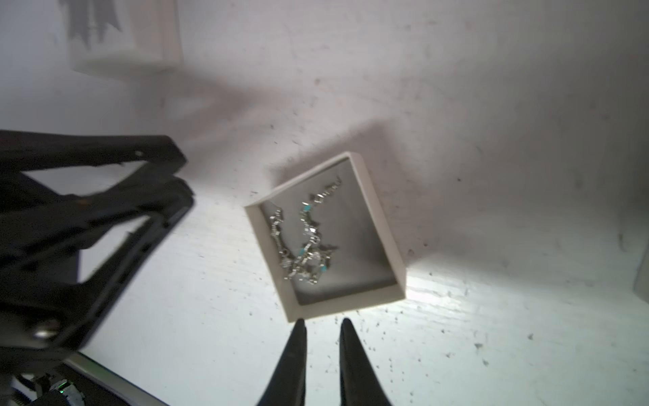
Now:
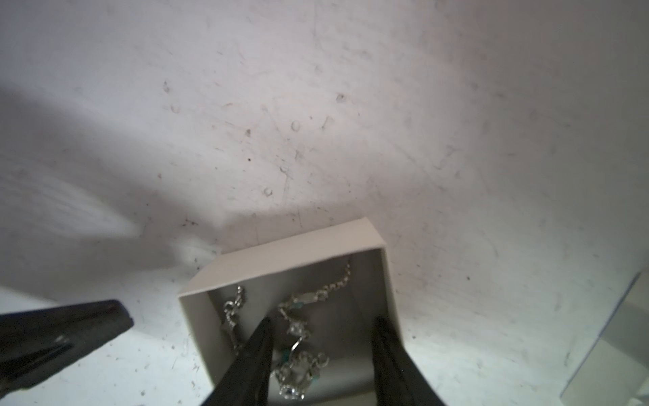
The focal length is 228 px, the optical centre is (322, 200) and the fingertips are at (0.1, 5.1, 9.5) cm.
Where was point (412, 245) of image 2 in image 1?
[397, 165]
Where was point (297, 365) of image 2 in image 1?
[313, 260]
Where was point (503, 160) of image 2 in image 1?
[453, 69]
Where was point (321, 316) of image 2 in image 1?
[328, 224]
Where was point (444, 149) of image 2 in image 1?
[400, 83]
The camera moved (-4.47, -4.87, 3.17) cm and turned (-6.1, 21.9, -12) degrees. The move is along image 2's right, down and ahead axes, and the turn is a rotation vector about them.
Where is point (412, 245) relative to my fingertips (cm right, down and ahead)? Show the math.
Same point in image 1: (397, 165)
Lens distortion: small
Without the rotation = (397, 165) rotated by (6.1, -21.9, 12) degrees = (316, 149)
Disparity in x = 316 - 412 = -96 px
Pixels from centre = 316 - 322 = -6 px
Depth = (focal length * move right - pixels from centre * move ahead) / disparity = (228 * (-4.47) - (-6) * 3.17) / (-96) = (-1019.16 - (-19.02)) / (-96) = -1000.14 / (-96) = 10.4 cm
Right of the camera ~ 4.1 cm
Down from the camera ~ 1.9 cm
From the fingertips = (right, down, depth) - fingertips = (4.1, 1.9, 10.4) - (0.1, 5.1, 9.5) = (4.0, -3.2, 0.9) cm
Would closing now pinch that exact spot? no
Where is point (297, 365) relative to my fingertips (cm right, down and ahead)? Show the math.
Same point in image 1: (313, 260)
Lens distortion: small
Without the rotation = (313, 260) rotated by (6.1, -21.9, 12) degrees = (210, 226)
Disparity in y = 226 - 365 = -139 px
Pixels from centre = 226 - 200 = 26 px
Depth = (focal length * move down - pixels from centre * move ahead) / disparity = (228 * (-4.87) - 26 * 3.17) / (-139) = (-1110.36 - 82.42) / (-139) = -1192.78 / (-139) = 8.6 cm
Right of the camera ~ -0.9 cm
Down from the camera ~ 5.8 cm
From the fingertips = (right, down, depth) - fingertips = (-0.9, 5.8, 8.6) - (0.1, 5.1, 9.5) = (-1.0, 0.7, -0.9) cm
Would closing now pinch that exact spot? yes
